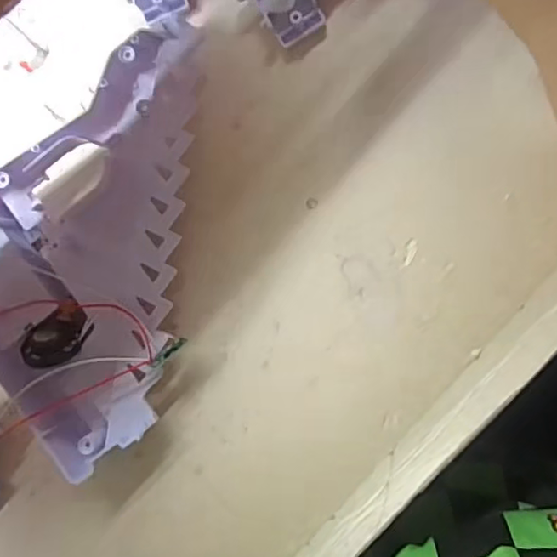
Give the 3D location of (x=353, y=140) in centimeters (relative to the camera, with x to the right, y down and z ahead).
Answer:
(3.4, -6.2, 25.2)

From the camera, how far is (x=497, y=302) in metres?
0.246

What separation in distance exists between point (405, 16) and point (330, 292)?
125mm

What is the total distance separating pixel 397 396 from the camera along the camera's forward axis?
0.257 meters

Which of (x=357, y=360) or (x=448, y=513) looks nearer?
(x=357, y=360)

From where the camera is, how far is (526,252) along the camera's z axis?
0.244 m

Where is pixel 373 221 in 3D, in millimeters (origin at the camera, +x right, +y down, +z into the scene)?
(43, -26, 253)

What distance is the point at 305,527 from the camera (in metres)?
0.270

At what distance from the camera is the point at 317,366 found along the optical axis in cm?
26.2

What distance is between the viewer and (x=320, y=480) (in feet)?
0.878

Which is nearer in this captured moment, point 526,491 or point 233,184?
point 233,184

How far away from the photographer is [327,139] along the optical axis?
25.4cm

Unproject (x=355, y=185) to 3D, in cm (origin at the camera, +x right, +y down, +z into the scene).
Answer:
(3.5, -4.2, 25.3)

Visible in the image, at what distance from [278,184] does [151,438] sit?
0.435 feet

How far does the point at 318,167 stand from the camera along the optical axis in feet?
0.838

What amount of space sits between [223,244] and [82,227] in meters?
0.064

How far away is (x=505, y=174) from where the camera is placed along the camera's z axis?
24.0 centimetres

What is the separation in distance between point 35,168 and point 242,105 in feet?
0.312

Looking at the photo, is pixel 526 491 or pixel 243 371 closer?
pixel 243 371

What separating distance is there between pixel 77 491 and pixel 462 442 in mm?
183

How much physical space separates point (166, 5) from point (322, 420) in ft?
0.656
